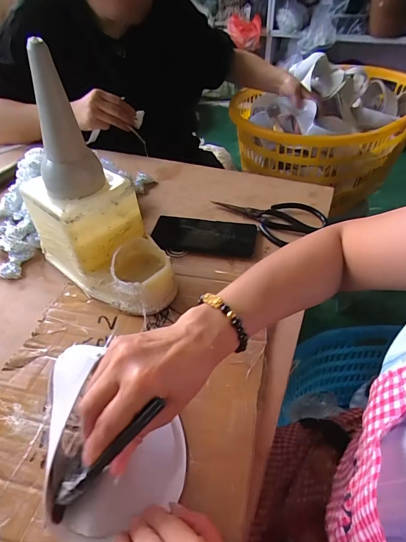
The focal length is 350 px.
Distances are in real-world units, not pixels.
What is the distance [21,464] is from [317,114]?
936 mm

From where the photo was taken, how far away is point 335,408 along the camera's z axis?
1.15m

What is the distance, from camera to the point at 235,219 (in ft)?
1.85

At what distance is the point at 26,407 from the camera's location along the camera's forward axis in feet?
1.13

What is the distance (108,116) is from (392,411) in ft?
2.33

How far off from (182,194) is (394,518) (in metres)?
0.53

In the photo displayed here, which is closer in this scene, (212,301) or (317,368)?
(212,301)

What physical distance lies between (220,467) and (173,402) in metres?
0.09

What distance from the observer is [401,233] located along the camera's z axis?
12.17 inches

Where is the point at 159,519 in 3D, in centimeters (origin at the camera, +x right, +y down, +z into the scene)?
(-3.1, 17.8, 25.0)

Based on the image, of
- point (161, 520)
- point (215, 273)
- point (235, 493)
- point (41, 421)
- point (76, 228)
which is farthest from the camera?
point (215, 273)

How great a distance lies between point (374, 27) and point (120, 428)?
2873 mm

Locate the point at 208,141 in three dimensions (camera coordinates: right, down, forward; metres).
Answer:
(0.037, -0.810, 2.202)

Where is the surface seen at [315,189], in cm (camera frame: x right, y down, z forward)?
(19.7, -14.1, 61.3)

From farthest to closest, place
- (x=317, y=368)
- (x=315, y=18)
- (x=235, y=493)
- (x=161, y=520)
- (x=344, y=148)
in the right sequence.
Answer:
1. (x=315, y=18)
2. (x=317, y=368)
3. (x=344, y=148)
4. (x=235, y=493)
5. (x=161, y=520)

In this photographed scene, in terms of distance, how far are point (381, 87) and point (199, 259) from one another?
40.91 inches

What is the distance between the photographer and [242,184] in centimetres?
63.3

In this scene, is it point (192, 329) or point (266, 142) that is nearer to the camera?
point (192, 329)

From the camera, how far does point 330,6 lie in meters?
2.25

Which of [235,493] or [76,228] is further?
[76,228]

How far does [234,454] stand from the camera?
0.31 m

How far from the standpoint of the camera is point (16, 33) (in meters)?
0.75

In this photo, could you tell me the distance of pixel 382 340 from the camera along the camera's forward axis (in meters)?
1.04
